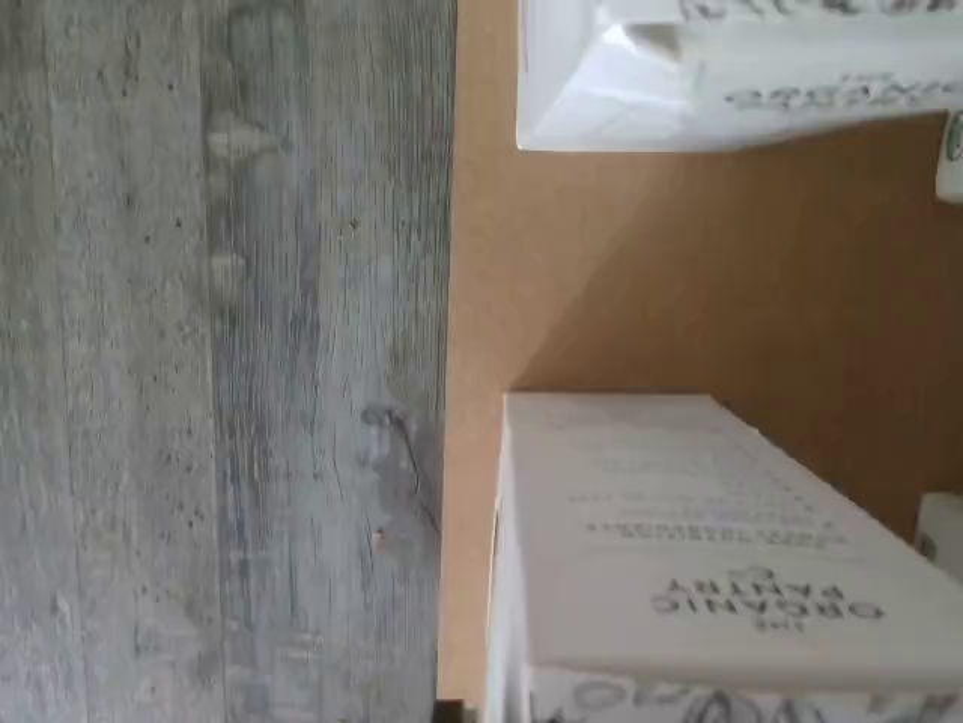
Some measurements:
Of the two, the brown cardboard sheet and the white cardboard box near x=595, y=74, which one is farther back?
brown cardboard sheet
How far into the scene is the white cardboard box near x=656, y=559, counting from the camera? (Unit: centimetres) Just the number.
14
